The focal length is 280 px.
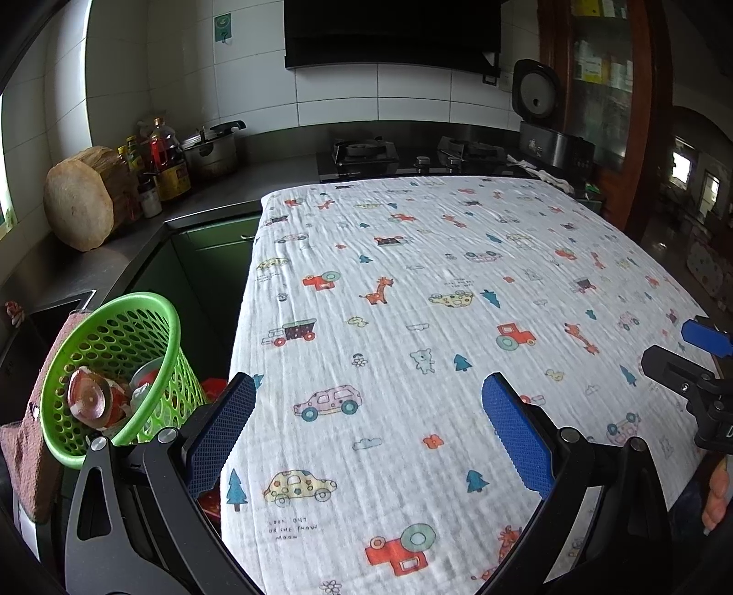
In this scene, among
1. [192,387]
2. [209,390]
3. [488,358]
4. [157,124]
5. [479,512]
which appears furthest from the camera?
[157,124]

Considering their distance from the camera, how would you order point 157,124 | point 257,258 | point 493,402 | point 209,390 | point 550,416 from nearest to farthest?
point 493,402
point 550,416
point 257,258
point 209,390
point 157,124

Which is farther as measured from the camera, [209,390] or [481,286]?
[209,390]

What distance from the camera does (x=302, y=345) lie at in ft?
0.86

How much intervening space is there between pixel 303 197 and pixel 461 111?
957mm

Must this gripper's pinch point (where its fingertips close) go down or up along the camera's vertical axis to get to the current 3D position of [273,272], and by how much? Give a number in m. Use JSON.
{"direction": "up", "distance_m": 0.066}

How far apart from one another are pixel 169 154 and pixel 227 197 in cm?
29.0

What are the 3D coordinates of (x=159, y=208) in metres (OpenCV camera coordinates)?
(-0.633, -0.262, 0.648)

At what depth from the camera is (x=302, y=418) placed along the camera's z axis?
0.20 m

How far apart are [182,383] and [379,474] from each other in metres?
0.24

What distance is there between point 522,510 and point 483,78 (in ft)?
4.78

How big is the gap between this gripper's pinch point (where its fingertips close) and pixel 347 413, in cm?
9.6

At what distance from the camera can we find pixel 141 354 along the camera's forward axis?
34.7 cm

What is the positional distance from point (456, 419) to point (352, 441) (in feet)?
0.27

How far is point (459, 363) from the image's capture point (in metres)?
0.24

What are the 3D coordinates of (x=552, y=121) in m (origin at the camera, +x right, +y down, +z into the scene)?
(0.850, -0.810, 0.914)

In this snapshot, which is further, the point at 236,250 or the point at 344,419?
the point at 236,250

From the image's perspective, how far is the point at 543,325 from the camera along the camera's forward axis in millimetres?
267

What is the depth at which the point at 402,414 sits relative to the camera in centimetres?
20.4

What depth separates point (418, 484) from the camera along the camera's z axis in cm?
15.9

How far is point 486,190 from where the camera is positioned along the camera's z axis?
23.66 inches

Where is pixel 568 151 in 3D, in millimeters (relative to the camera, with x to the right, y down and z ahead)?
(721, -524, 734)

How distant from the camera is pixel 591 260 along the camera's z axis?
14.37 inches

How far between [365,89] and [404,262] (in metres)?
0.97

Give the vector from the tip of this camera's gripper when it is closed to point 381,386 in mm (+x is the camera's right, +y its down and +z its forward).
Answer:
(11, 41, 94)

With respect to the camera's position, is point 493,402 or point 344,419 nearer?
point 493,402

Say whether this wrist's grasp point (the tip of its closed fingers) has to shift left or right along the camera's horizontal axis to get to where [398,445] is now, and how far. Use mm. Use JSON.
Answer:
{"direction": "right", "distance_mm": 21}
